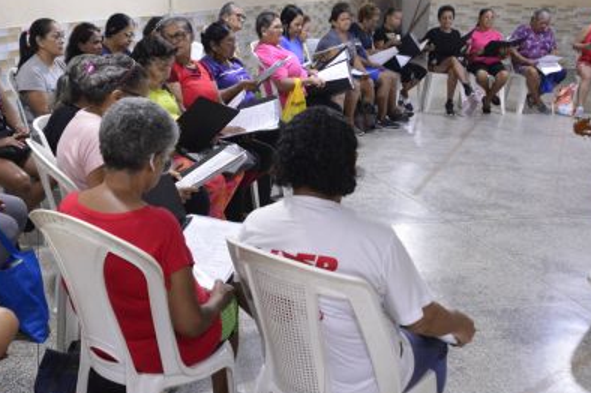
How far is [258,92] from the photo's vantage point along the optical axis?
5.31 meters

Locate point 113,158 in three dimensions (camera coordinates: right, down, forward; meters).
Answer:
(-0.45, -0.09, 1.78)

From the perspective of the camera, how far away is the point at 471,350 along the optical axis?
2906 millimetres

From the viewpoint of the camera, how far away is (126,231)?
1724 mm

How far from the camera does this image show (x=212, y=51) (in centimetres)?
482

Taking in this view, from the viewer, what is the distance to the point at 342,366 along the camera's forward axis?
168cm

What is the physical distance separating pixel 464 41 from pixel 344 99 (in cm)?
265

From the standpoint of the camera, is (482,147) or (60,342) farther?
(482,147)

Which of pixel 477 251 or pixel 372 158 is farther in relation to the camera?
pixel 372 158

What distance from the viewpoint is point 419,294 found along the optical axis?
5.46 feet

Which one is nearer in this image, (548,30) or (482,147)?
(482,147)

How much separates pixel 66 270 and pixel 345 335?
713mm

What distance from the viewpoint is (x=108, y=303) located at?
173cm

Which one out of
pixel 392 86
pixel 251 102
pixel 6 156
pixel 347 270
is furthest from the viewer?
pixel 392 86

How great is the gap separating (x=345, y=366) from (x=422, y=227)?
2786mm

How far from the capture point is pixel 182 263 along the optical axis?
1.74 metres

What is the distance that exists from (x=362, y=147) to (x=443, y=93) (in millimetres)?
3417

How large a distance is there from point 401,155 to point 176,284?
4694mm

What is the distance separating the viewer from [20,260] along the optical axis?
260 centimetres

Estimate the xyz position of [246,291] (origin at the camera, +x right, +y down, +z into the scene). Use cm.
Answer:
(-12, 23, 179)

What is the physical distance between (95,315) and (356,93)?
5.14 meters

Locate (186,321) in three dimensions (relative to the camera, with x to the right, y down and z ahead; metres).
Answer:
(-0.26, 0.30, 1.75)

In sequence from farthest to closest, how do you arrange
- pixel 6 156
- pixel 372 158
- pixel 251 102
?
1. pixel 372 158
2. pixel 251 102
3. pixel 6 156
